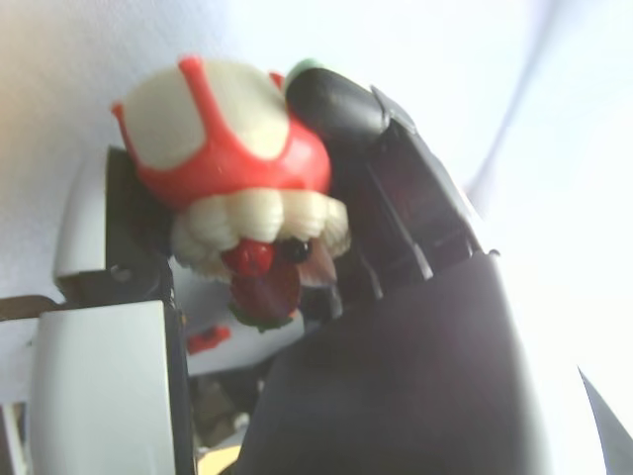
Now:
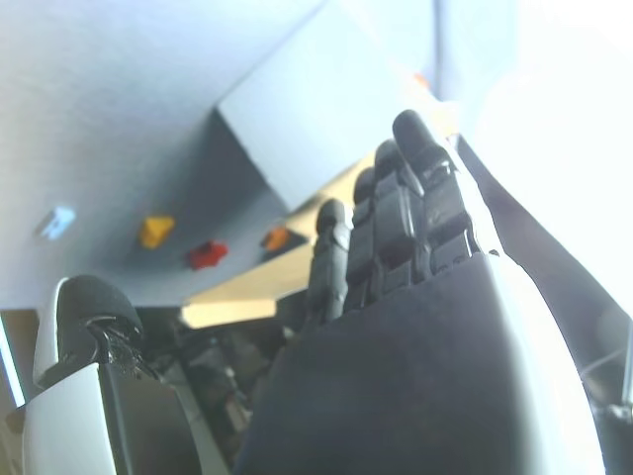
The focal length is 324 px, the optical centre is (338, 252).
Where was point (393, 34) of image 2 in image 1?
[448, 160]
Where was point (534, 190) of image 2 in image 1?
[553, 309]
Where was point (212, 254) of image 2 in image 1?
[214, 338]
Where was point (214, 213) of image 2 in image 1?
[228, 305]
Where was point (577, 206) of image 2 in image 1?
[596, 335]
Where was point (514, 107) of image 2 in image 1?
[550, 237]
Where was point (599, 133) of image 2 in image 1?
out of view
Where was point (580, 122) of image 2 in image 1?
[618, 270]
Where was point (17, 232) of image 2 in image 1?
[7, 346]
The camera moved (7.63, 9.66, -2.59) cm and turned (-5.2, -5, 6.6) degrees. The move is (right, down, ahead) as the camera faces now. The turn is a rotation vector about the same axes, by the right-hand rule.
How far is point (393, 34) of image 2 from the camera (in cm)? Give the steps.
Same point in image 1: (448, 160)
Lens distortion: small
With the camera's turn undone = (448, 160) rotated by (5.2, 5, -6.6) degrees = (471, 109)
Parallax in x = 471 - 393 = 78 px
Pixels from centre = 471 - 338 = 133 px
Depth = (focal length * move right - pixels from centre * move ahead) / parallax = (324 * 7.63 - 133 * (-2.59)) / 78 = (2472.12 - (-344.47)) / 78 = 2816.59 / 78 = 36.1 cm
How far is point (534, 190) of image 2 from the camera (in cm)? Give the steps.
Same point in image 1: (553, 309)
Lens distortion: small
With the camera's turn undone = (553, 309) rotated by (5.2, 5, -6.6) degrees = (598, 254)
Parallax in x = 598 - 534 = 64 px
Pixels from centre = 598 - 338 = 260 px
Depth = (focal length * move right - pixels from centre * move ahead) / parallax = (324 * 7.63 - 260 * (-2.59)) / 64 = (2472.12 - (-673.4)) / 64 = 3145.52 / 64 = 49.1 cm
